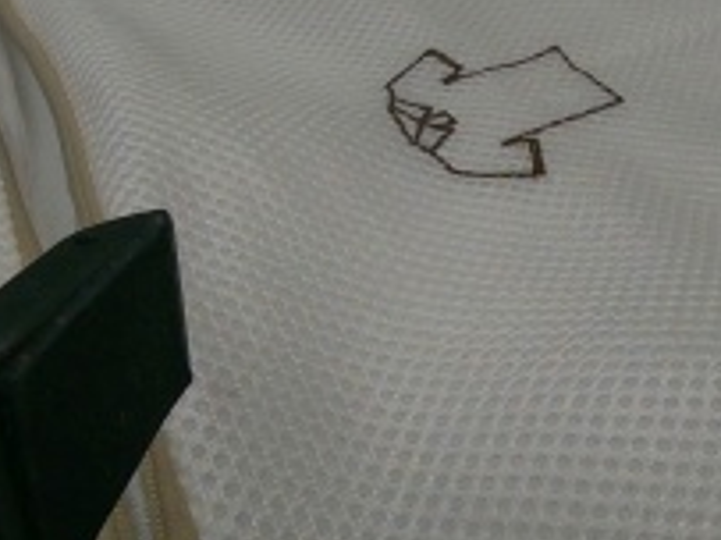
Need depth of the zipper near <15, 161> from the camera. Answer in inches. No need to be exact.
8
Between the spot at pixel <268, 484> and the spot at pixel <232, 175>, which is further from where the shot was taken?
spot at pixel <232, 175>
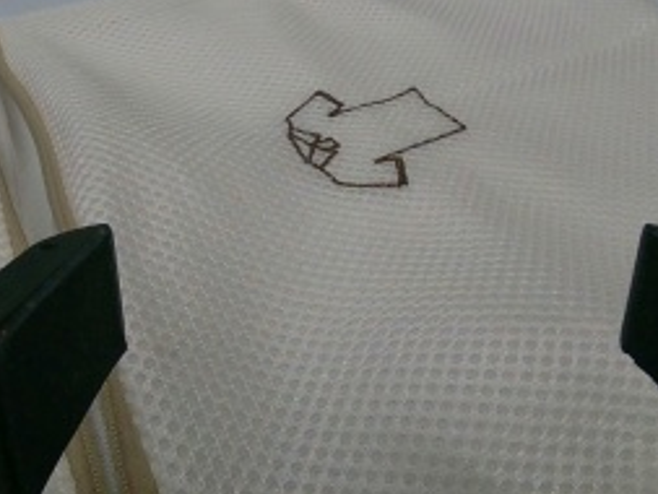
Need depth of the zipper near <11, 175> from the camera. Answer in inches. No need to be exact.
7
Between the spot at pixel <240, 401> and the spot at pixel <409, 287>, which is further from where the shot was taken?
spot at pixel <409, 287>
